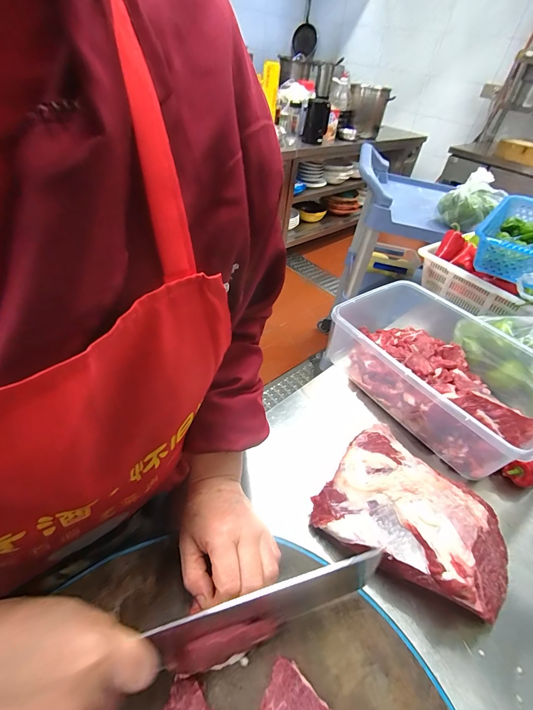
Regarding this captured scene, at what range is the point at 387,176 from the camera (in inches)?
49.39

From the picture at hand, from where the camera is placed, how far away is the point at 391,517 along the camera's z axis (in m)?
0.356

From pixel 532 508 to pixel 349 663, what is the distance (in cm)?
34.3

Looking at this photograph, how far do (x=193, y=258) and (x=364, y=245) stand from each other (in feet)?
3.446

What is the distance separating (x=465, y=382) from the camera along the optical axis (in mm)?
490

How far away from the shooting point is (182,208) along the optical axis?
171 mm

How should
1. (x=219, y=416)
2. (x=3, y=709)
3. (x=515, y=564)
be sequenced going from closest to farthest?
(x=3, y=709) < (x=219, y=416) < (x=515, y=564)

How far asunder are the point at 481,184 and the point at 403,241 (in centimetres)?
57.3

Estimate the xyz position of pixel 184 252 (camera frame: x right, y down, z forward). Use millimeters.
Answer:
(-46, -57, 178)

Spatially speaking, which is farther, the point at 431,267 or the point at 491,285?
the point at 431,267

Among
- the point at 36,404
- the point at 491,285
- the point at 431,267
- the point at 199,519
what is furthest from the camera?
the point at 431,267

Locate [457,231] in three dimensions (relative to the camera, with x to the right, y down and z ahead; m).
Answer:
(0.462, -0.300, 0.775)

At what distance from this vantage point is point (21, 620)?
17.5 cm

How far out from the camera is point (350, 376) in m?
0.569

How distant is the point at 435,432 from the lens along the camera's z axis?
483 mm

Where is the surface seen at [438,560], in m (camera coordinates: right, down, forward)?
(0.172, 0.206, 0.321)

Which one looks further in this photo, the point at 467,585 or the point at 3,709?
the point at 467,585

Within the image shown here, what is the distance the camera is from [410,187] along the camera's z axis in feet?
4.103

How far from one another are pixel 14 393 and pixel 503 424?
0.535 metres

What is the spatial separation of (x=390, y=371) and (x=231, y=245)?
41.2 centimetres

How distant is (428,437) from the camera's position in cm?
48.4

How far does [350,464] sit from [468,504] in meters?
0.136

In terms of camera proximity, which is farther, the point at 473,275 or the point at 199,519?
the point at 473,275
